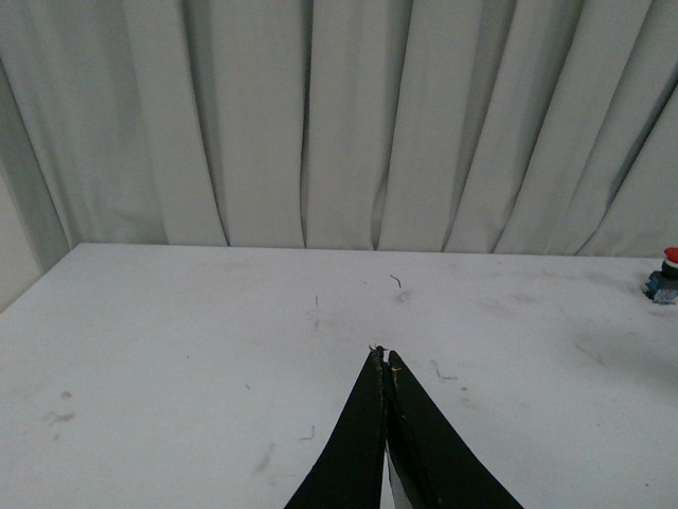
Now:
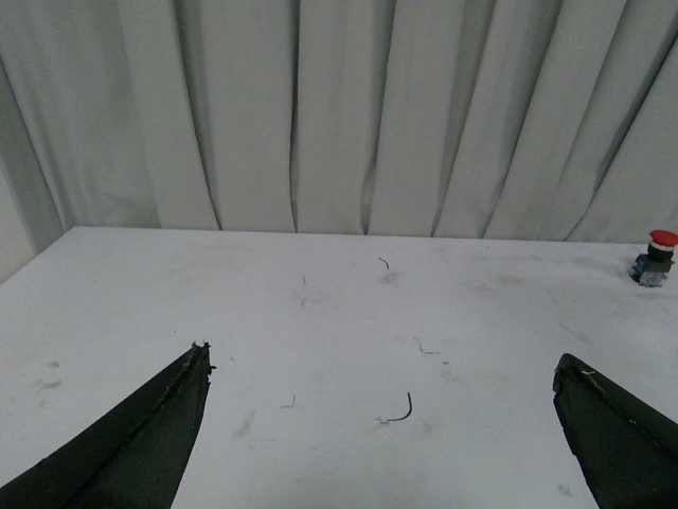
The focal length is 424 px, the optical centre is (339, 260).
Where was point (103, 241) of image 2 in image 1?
[109, 257]
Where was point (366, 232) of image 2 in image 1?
[376, 248]
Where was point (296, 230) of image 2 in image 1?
[305, 246]
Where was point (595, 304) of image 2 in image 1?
[610, 323]
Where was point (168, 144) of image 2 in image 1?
[177, 161]
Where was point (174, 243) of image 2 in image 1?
[182, 259]
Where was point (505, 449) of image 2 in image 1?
[529, 482]
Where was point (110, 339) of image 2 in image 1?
[122, 366]
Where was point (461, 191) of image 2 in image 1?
[473, 206]
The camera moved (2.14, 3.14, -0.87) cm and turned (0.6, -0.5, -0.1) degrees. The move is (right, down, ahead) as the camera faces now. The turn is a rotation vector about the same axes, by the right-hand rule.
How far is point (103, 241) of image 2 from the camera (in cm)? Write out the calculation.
In image 1: (109, 257)
Lens distortion: small
Without the rotation = (109, 257) rotated by (-0.6, 0.5, 0.1) degrees = (114, 261)
Shift in y = 261 − 241 = 20 px
Pixels from centre = 261 − 260 = 1 px
Depth = (focal length × move down − pixels from centre × move ahead) ÷ shift = (424 × 3.14 − 1 × (-0.87)) ÷ 20 = (1331.36 − (-0.87)) ÷ 20 = 1332.23 ÷ 20 = 66.6 cm
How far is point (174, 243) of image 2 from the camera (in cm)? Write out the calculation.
In image 1: (182, 259)
Lens distortion: small
Without the rotation = (182, 259) rotated by (-0.6, 0.5, 0.1) degrees = (186, 263)
Shift in y = 263 − 243 = 20 px
Pixels from centre = 263 − 260 = 3 px
Depth = (focal length × move down − pixels from centre × move ahead) ÷ shift = (424 × 3.14 − 3 × (-0.87)) ÷ 20 = (1331.36 − (-2.61)) ÷ 20 = 1333.97 ÷ 20 = 66.7 cm
